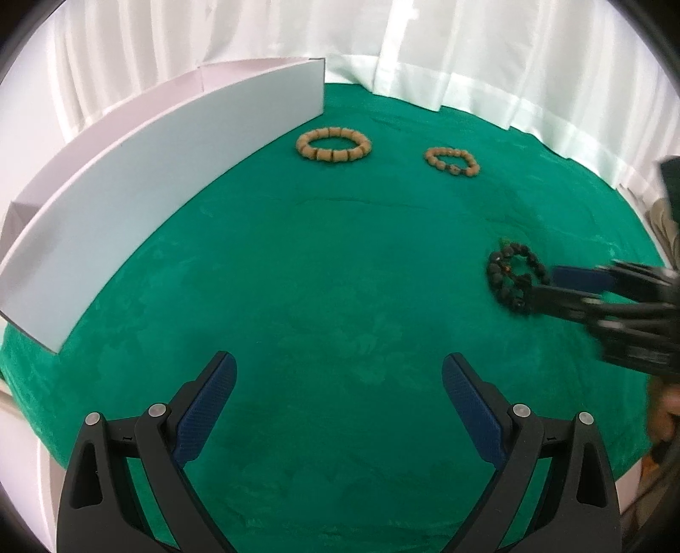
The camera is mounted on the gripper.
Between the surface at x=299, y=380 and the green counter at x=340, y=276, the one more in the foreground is the surface at x=299, y=380.
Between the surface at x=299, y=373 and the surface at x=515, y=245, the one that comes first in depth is the surface at x=299, y=373.
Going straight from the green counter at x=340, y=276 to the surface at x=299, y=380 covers 7.7 centimeters.
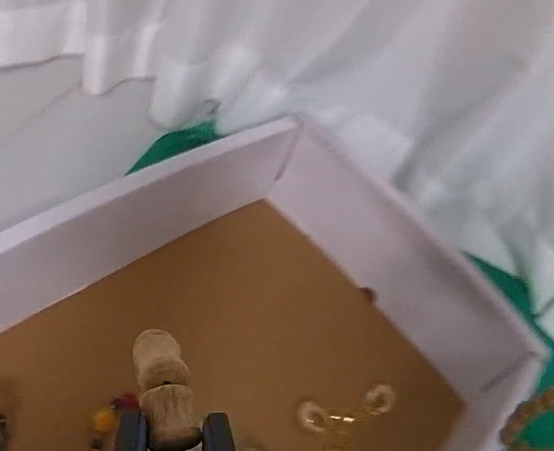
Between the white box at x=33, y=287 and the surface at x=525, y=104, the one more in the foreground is the white box at x=33, y=287.
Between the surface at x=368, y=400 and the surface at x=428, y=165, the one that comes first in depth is the surface at x=368, y=400.
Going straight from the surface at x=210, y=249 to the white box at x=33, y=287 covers 16.9 centimeters.
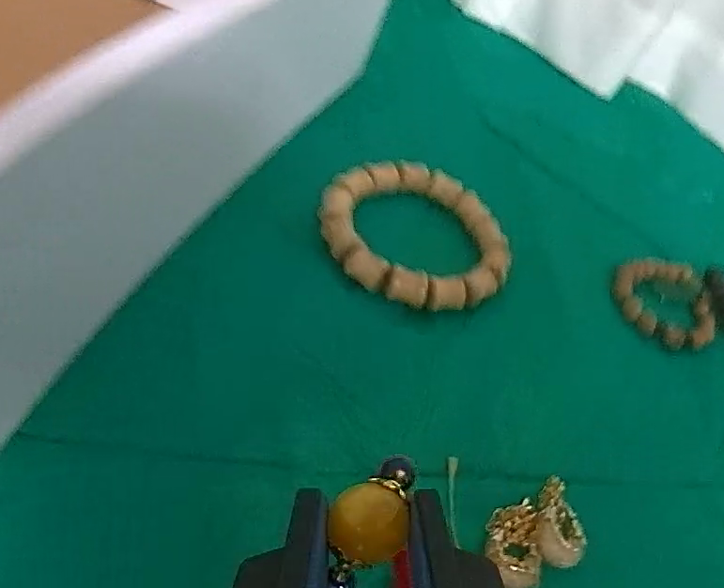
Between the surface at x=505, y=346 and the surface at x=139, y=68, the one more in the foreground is the surface at x=139, y=68.
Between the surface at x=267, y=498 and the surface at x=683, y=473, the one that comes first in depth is the surface at x=267, y=498.
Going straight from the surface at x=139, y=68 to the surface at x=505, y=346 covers 18.3 centimeters.
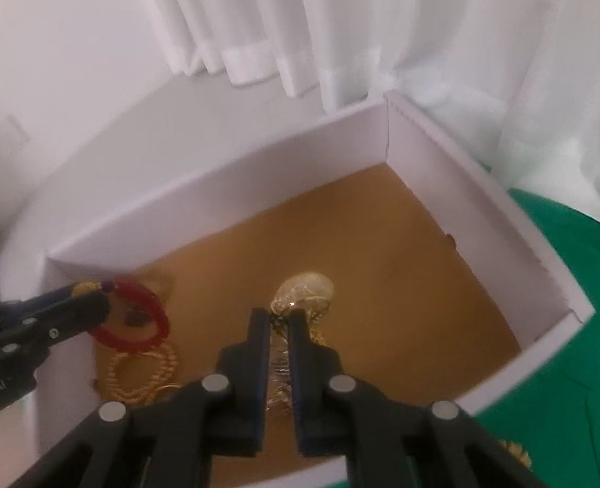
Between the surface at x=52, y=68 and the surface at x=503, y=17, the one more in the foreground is the surface at x=503, y=17.
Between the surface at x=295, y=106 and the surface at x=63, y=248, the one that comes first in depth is the surface at x=63, y=248.
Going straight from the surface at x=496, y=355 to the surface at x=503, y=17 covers 33.8 centimeters.
